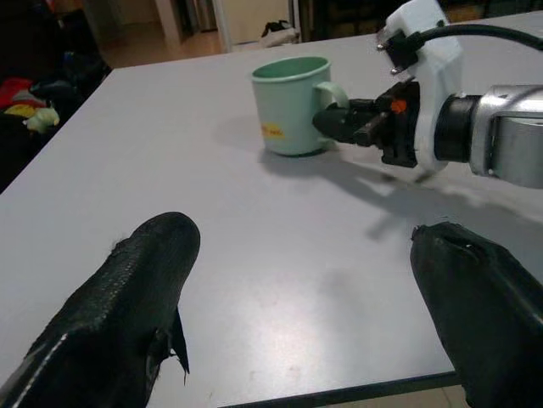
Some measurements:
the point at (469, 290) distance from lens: 7.2 centimetres
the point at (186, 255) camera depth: 9.0 centimetres
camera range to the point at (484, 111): 22.0 centimetres
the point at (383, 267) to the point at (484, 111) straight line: 12.0 centimetres
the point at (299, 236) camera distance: 27.4 centimetres
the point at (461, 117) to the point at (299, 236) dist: 14.3 centimetres
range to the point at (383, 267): 24.0 centimetres
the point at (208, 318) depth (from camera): 22.6 centimetres
